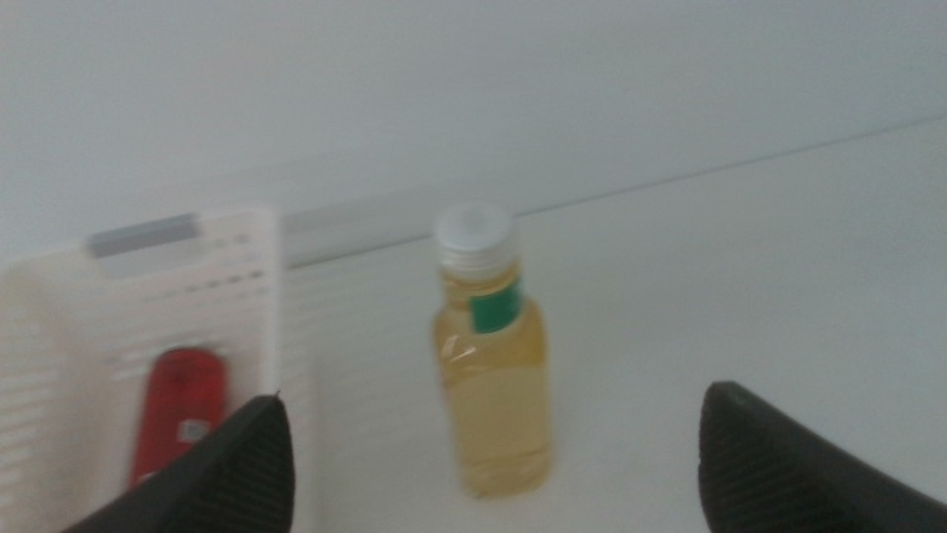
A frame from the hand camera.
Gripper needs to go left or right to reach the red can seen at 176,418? left
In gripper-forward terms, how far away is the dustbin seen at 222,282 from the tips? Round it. 35 cm
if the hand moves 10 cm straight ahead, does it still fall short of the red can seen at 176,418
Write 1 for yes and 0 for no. 1
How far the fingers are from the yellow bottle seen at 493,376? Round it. 22 cm
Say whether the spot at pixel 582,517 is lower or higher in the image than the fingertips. lower
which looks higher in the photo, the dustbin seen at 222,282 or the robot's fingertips the dustbin seen at 222,282
